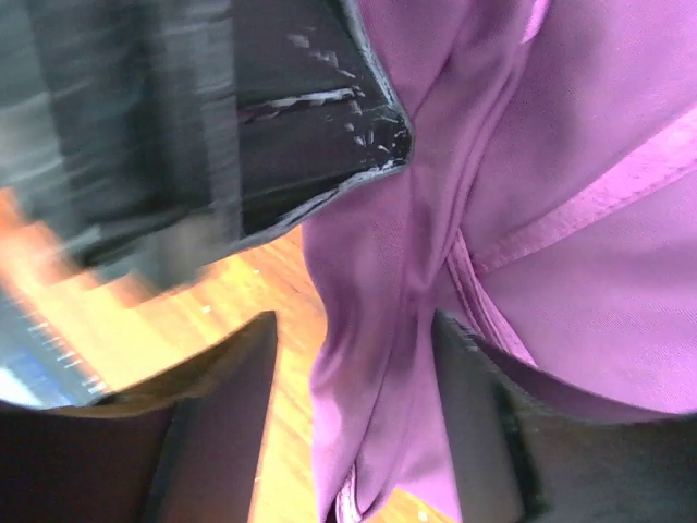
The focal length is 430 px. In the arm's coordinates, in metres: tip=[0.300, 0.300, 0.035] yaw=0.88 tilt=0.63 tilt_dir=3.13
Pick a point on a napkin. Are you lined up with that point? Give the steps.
Napkin: pixel (370, 328)
Spot straight below the gripper: (362, 309)
Offset right in the picture ≈ 0.004 m
Offset up in the picture ≈ -0.007 m
Picture right, in the arm's axes = (cos(yaw), sin(yaw)) = (cos(0.88), sin(0.88)) = (0.637, 0.771)
Picture up, in the arm's axes = (-sin(yaw), cos(yaw)) = (-0.771, 0.637)
Move = offset right × picture right + offset up × picture up = 0.004 × (0.637, 0.771) + (-0.007) × (-0.771, 0.637) = (0.008, -0.001) m
Goal = tip + move = (0.300, 0.300) + (0.008, -0.001) = (0.308, 0.299) m
Distance to move = √(0.008² + (-0.001)²) = 0.008 m
Lined up (within 0.02 m)? 0.008 < 0.02, so yes
